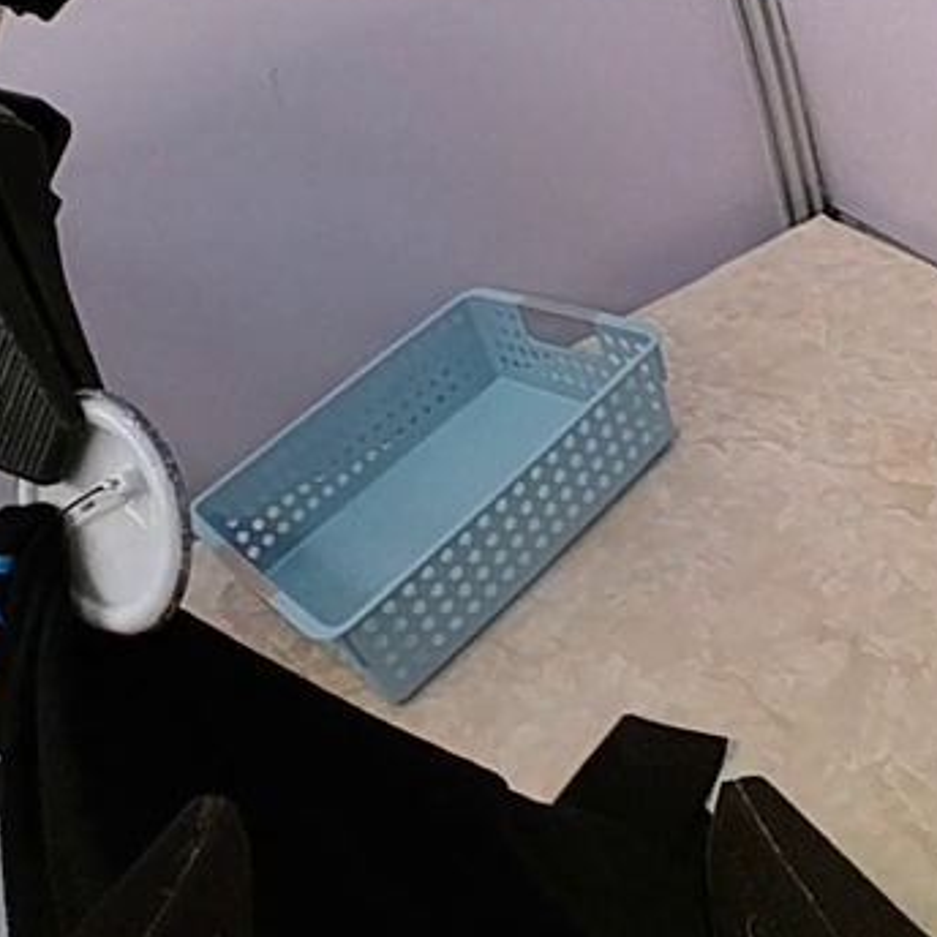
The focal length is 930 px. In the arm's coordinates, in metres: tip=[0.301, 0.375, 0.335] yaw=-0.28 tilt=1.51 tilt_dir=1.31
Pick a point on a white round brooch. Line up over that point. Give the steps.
White round brooch: pixel (129, 518)
Spot straight below the gripper: below the picture
Error right in the picture ~ -0.053 m
Error up in the picture ~ 0.058 m
Picture right, in the arm's axes = (cos(yaw), sin(yaw)) = (cos(-0.28), sin(-0.28)) = (0.961, -0.276)
Picture up, in the arm's axes = (-sin(yaw), cos(yaw)) = (0.276, 0.961)
Move = error right * picture right + error up * picture up = -0.053 * (0.961, -0.276) + 0.058 * (0.276, 0.961) = (-0.035, 0.070) m
Goal = tip + move = (0.301, 0.375) + (-0.035, 0.070) = (0.266, 0.445) m
Length of the move = sqrt((-0.035)**2 + 0.070**2) = 0.078 m
Already lined up (within 0.02 m)? 0.078 >= 0.02, so no
